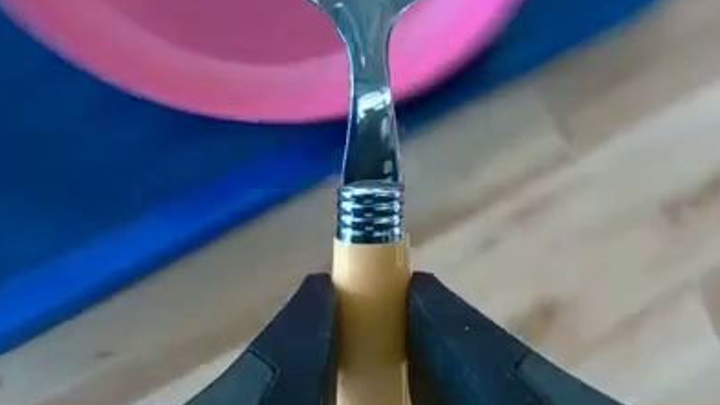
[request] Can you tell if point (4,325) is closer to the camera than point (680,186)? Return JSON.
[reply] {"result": true}
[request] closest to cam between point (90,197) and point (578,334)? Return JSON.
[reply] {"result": "point (90,197)"}
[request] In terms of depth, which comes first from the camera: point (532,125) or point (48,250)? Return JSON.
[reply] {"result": "point (48,250)"}
